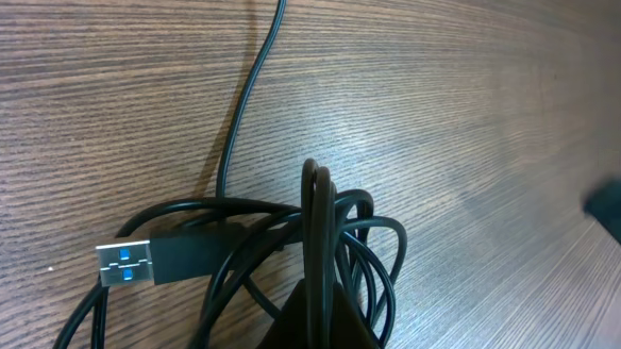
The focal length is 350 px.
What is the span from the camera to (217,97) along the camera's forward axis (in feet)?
0.48

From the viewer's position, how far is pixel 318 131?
0.18 meters

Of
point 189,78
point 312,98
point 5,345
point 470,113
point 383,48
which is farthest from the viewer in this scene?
point 470,113

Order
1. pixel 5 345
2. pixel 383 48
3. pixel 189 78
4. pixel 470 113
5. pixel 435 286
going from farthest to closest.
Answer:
pixel 470 113 > pixel 435 286 > pixel 383 48 > pixel 189 78 > pixel 5 345

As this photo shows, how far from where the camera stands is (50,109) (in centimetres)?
11.3

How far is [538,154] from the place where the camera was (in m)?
0.35

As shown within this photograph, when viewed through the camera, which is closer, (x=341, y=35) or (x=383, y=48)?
(x=341, y=35)

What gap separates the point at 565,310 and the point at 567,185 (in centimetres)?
14.3

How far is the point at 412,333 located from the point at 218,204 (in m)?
0.15

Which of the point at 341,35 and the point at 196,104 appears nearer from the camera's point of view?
the point at 196,104

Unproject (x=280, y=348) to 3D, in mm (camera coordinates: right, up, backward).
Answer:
(-5, -30, -59)

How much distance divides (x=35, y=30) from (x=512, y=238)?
0.34 m

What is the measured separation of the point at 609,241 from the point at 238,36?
618 millimetres

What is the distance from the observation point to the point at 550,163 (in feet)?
1.20

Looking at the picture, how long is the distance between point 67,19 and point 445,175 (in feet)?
0.73

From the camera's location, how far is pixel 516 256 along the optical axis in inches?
12.08

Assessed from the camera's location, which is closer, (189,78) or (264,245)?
(264,245)

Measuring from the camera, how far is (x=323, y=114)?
0.588 feet

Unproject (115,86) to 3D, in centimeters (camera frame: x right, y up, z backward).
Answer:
(-6.9, 3.1, -12.4)

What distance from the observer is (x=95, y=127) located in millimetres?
119

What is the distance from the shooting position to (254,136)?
155 millimetres

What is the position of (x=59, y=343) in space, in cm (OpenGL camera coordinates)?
(-7.7, -5.2, -10.7)

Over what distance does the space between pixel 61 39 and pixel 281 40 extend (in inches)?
3.43
